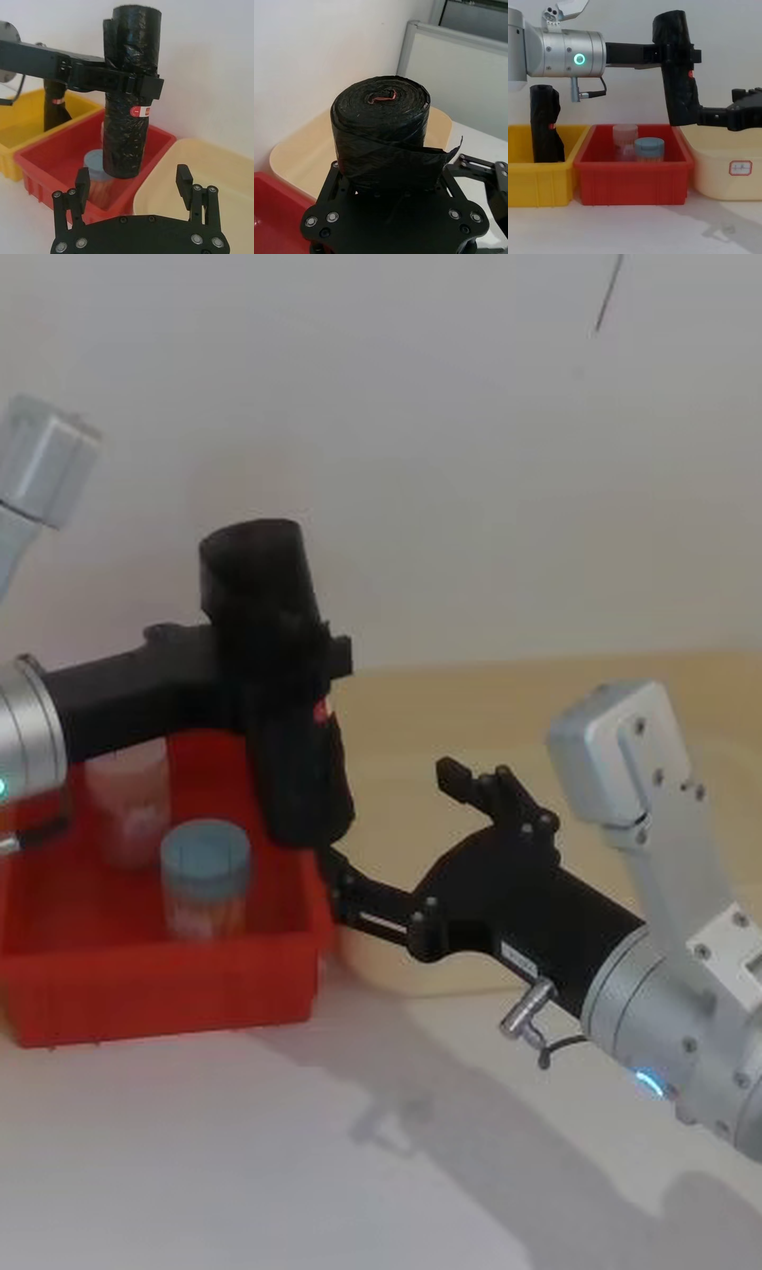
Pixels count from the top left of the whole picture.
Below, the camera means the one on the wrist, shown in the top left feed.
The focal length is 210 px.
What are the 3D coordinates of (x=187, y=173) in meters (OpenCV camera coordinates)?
(0.047, 0.037, 0.163)

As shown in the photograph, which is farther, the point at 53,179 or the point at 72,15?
the point at 72,15

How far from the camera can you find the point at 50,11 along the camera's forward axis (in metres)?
0.483

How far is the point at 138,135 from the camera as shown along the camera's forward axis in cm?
21.2

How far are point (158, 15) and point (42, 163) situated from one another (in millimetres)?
290

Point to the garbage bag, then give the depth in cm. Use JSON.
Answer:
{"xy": [124, 127], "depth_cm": 20.2}

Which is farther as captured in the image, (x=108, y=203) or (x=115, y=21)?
(x=108, y=203)

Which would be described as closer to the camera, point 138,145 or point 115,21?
point 115,21

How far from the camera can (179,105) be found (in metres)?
0.413

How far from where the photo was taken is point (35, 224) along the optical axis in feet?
0.956

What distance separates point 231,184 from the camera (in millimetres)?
404

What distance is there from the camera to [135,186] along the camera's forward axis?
281 millimetres

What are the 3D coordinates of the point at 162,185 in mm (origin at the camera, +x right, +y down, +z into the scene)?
(64, 107, 379)

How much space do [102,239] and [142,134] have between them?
0.127 metres

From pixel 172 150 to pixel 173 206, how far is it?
0.096 m

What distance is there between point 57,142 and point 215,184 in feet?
1.027

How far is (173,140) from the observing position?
40.9cm

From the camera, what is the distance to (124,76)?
173mm
